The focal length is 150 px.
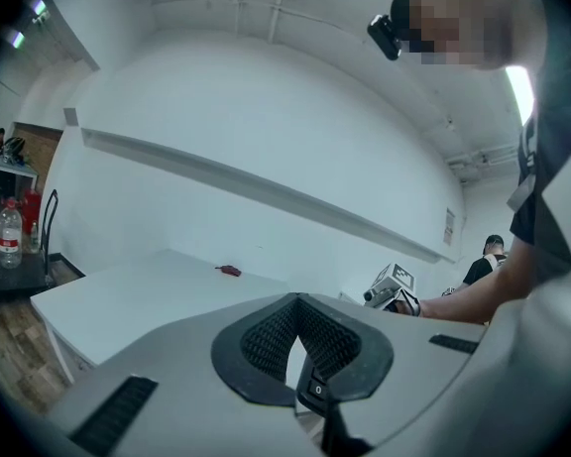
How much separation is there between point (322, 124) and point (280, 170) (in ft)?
1.753

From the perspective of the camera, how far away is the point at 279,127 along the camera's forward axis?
926 mm

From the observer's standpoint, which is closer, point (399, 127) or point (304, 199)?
point (304, 199)

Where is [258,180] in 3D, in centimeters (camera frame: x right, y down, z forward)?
(-19.1, -33.0, 100.1)

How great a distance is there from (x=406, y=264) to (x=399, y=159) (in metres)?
1.133

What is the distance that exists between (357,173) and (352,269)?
2.648 feet

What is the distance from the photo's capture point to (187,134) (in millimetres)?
794

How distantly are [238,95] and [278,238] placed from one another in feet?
3.639

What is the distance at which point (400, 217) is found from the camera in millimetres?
1201

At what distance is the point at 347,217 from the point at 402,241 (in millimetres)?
759

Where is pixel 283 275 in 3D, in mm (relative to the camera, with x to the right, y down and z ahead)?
(-20, 357, 1118)

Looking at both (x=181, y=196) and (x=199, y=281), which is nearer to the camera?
(x=199, y=281)

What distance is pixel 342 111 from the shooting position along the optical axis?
102.6 centimetres

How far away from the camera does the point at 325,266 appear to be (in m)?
1.171

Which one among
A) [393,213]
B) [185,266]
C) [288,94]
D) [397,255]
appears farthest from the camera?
[397,255]

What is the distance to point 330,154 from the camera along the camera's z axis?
101.5 centimetres

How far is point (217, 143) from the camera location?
0.846m

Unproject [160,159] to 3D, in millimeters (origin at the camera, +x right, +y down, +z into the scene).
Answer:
(-949, -510, 877)

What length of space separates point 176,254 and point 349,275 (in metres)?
1.360

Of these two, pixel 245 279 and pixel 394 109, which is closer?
pixel 245 279

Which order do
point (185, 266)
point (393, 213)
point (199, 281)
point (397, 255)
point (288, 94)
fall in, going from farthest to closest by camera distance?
1. point (397, 255)
2. point (393, 213)
3. point (288, 94)
4. point (185, 266)
5. point (199, 281)

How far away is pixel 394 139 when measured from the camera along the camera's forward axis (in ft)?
3.838

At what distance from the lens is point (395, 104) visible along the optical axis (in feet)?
3.726
